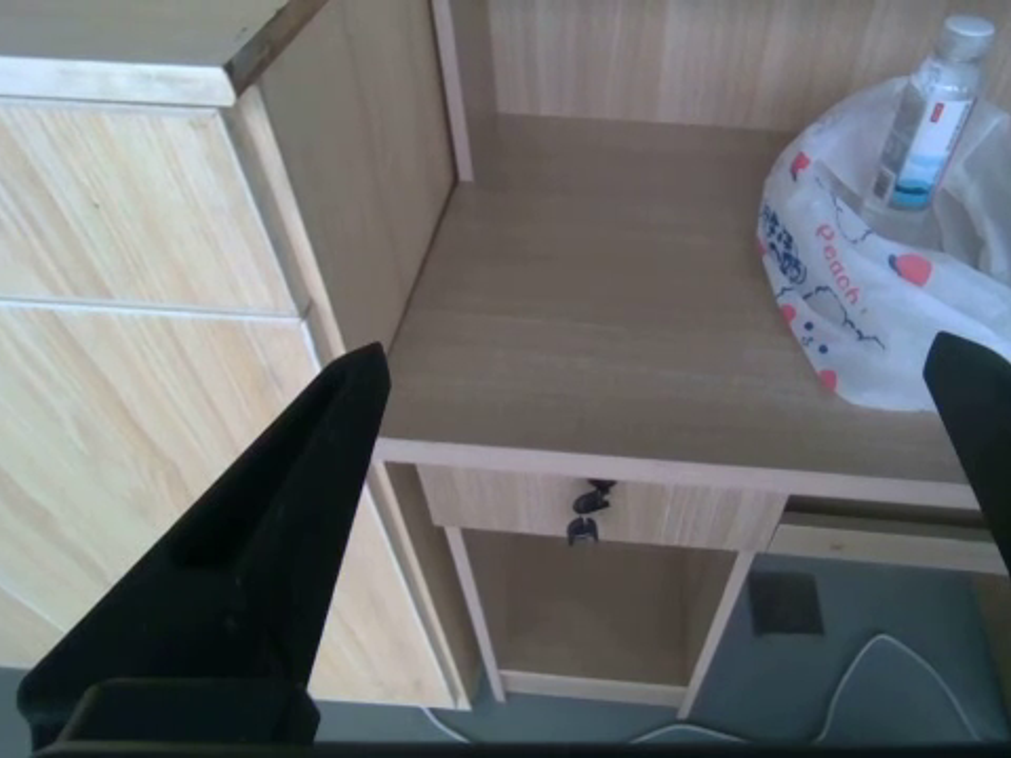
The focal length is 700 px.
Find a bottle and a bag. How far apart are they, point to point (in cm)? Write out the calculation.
Bottle: at (942, 87), depth ≈ 52.3 cm
Bag: at (873, 293), depth ≈ 47.9 cm
Gap in the image plane ≈ 17.8 cm
Depth gap = 52.3 - 47.9 = 4.4 cm
Total distance = √(gap in the image plane² + depth gap²) = √(17.8² + 4.4²) = 18.3 cm
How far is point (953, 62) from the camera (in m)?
0.511
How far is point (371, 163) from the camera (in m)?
0.462
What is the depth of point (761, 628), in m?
1.099
